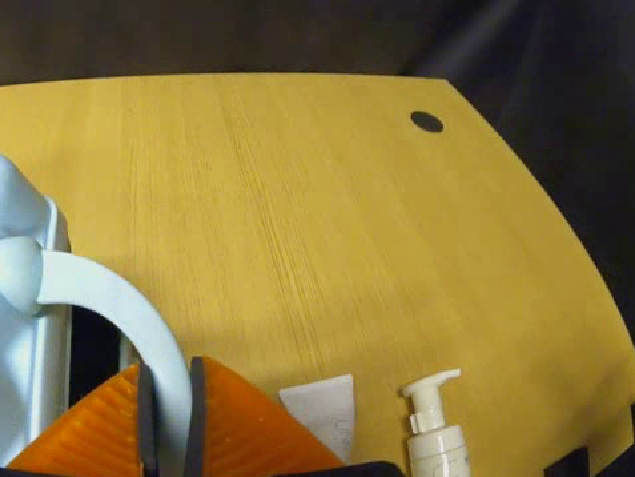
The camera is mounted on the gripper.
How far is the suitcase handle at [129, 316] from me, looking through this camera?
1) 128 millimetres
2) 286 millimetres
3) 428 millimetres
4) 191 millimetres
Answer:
1)
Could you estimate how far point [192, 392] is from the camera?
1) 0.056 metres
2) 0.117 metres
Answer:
2)
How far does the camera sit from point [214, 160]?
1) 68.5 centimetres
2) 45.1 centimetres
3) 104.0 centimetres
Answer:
2)
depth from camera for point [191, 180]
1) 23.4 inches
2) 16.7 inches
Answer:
2)
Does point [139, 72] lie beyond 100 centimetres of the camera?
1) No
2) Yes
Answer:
1)
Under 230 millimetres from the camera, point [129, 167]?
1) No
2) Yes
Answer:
1)
